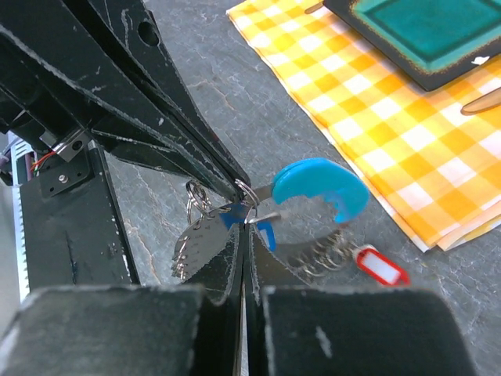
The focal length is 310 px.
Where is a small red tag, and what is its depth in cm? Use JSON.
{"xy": [369, 260], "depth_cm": 27.1}
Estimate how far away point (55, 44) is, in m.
0.10
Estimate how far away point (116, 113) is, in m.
0.12
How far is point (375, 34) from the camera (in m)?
0.38
